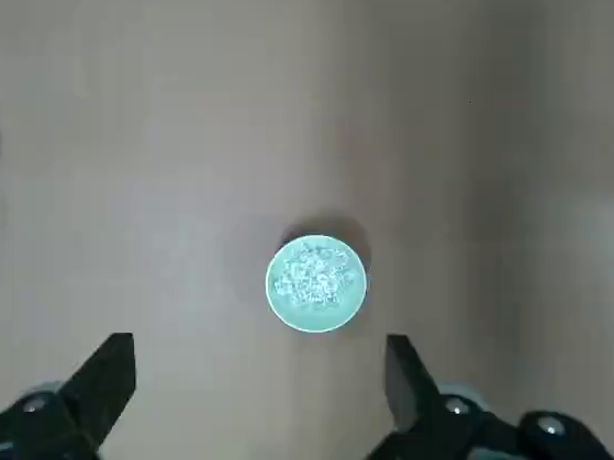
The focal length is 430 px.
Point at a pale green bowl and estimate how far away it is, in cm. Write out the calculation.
Position in the image: (315, 282)
Opposite edges: (316, 235), (316, 332)
Size in the image = 332 - 235 = 97 px
Real size ~ 13.6 cm
Depth = focal length * real size / size in the image = 430 * 13.6 / 97 = 60.3 cm
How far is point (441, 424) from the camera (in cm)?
9.0
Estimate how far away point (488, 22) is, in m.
0.584
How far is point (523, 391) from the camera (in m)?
0.639
